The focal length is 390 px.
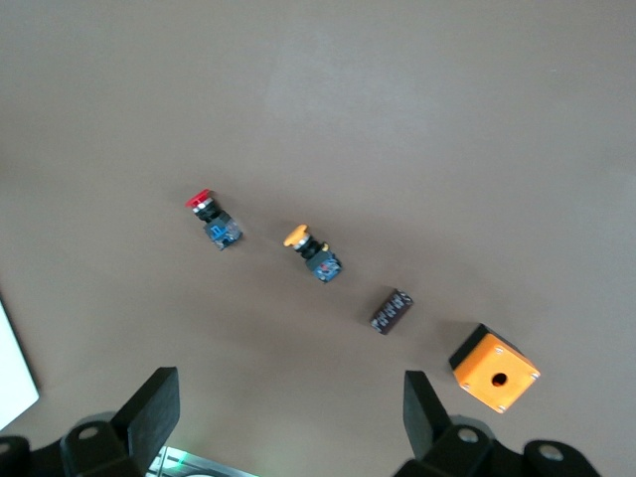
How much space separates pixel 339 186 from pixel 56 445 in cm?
43.7

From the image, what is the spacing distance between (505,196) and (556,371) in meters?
0.277

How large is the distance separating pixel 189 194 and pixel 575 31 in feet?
1.721

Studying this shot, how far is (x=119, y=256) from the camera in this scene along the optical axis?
21.95 inches

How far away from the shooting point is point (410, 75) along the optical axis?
0.476 m

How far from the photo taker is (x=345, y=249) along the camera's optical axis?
21.06 inches

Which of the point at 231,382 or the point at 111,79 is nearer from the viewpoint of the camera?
the point at 111,79

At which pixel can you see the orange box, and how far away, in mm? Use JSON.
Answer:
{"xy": [494, 369], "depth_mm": 497}

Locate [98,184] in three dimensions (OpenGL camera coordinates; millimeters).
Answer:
(-310, 78, -533)

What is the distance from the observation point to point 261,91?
1.612ft

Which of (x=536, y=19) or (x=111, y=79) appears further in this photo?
(x=111, y=79)

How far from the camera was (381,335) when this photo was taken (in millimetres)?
563

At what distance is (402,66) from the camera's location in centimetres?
47.4

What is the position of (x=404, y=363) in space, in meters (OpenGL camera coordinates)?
(0.126, -0.183, -0.571)

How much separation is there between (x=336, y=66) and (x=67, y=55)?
1.149 ft

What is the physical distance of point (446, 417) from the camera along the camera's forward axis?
0.379ft

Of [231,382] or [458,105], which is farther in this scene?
[231,382]

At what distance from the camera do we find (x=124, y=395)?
2.019ft
